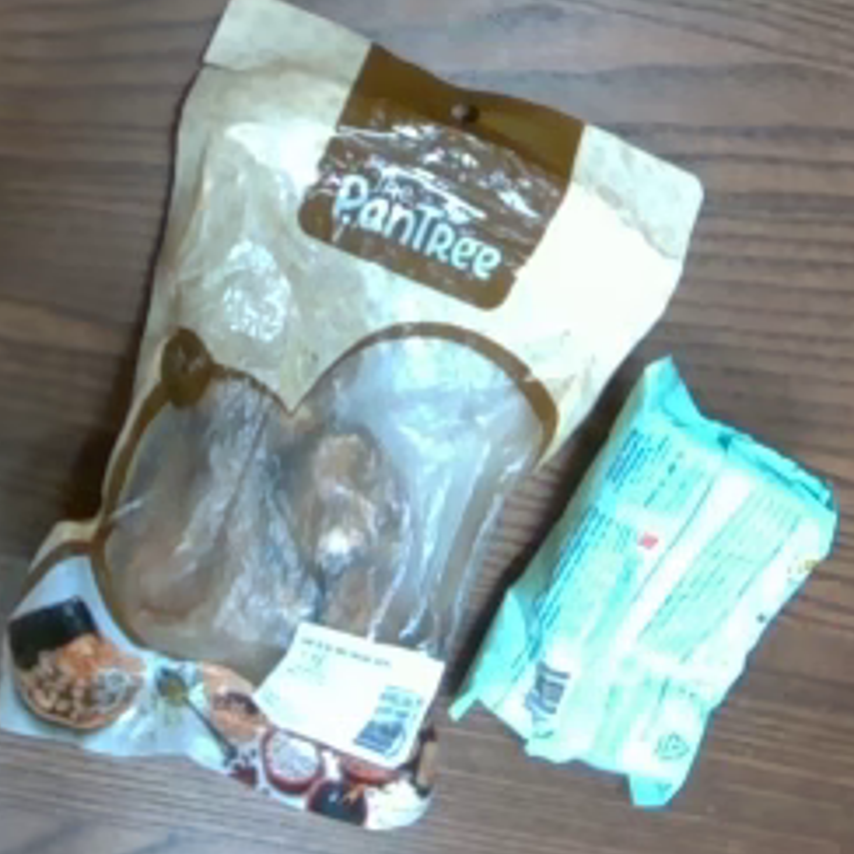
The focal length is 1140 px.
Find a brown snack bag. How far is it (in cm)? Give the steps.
Pixel: (425, 239)
Opposite edges: (233, 775), (465, 92)
Size in the image = √((465 - 233)² + (775 - 92)²) = 721 px
Real size ≈ 21.5 cm
Distance = focal length · real size / size in the image = 1140 · 21.5 / 721 = 34.0 cm
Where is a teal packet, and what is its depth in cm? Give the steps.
Pixel: (680, 554)
Opposite edges: (554, 757), (751, 438)
Size in the image = √((751 - 554)² + (757 - 438)²) = 375 px
Real size ≈ 11.6 cm
Distance = focal length · real size / size in the image = 1140 · 11.6 / 375 = 35.3 cm
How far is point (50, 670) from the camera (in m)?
0.32
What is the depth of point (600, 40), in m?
0.35
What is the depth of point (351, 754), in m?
0.33
